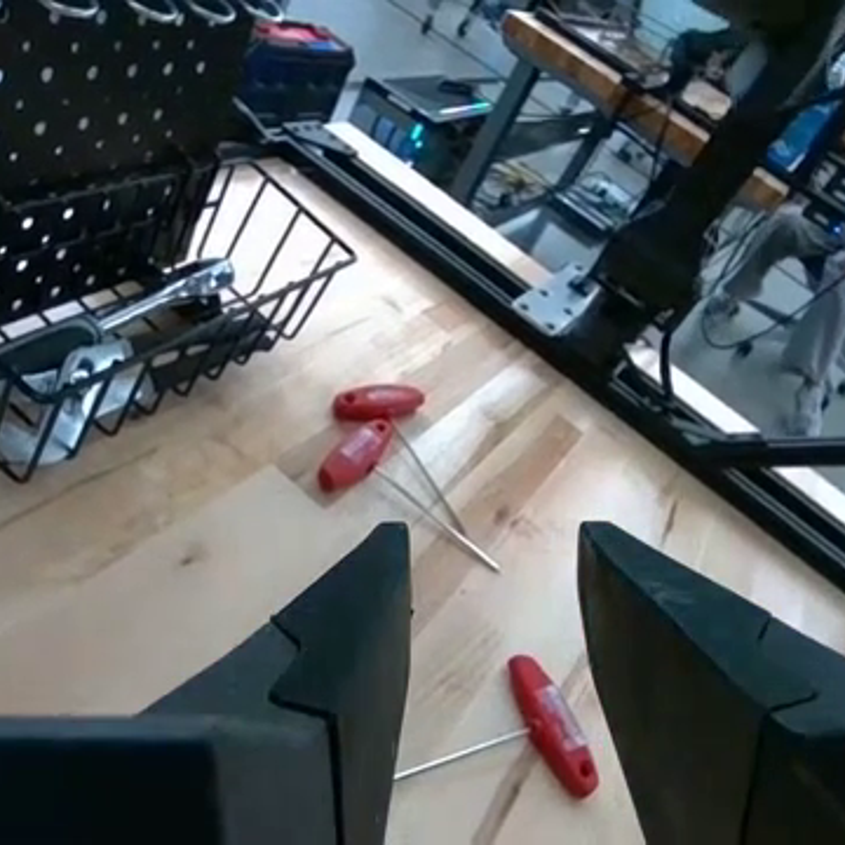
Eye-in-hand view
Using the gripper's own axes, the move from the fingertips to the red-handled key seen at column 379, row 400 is 5.0 cm left, 10.5 cm down and 40.4 cm forward.
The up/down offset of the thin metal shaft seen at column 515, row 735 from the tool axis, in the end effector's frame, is 23.1 cm down.
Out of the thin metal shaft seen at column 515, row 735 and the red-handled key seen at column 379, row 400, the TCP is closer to the thin metal shaft.
